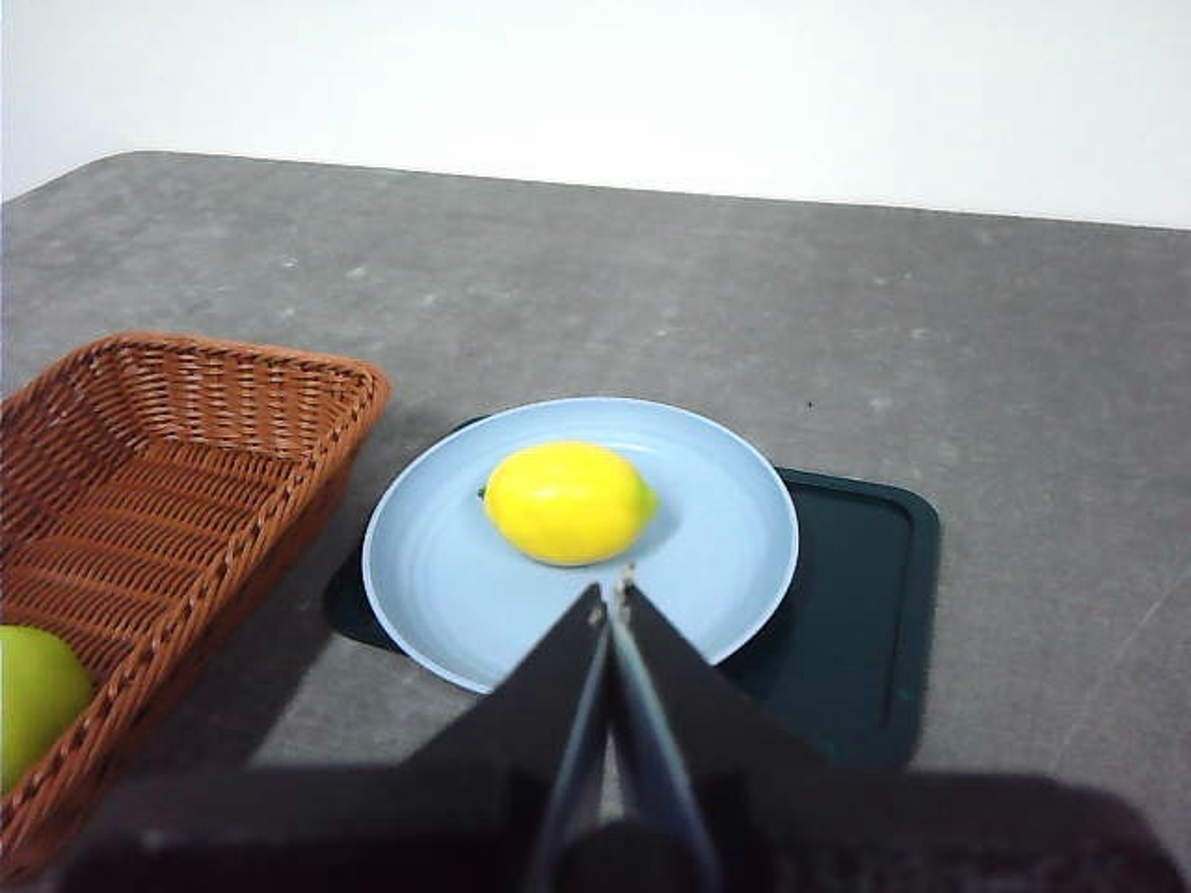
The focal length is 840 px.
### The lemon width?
Approximately 6.5cm.

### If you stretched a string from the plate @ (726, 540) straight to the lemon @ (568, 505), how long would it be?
Approximately 8.4cm.

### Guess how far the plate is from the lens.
Approximately 39.7cm.

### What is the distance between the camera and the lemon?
Approximately 36.2cm.

